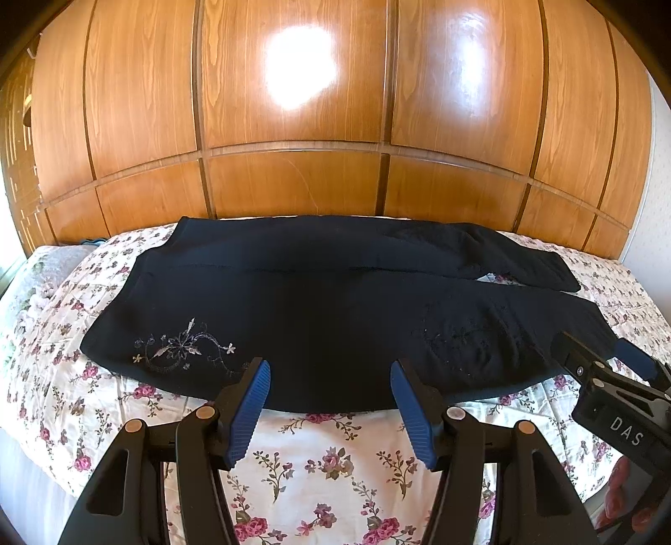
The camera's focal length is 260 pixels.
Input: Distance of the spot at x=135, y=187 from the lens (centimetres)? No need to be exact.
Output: 47 centimetres.
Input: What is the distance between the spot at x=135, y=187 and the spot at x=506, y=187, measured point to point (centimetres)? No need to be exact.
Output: 92 centimetres.
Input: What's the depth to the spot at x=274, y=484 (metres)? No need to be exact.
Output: 0.16 metres.
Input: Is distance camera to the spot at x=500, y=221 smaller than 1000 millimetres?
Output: Yes.
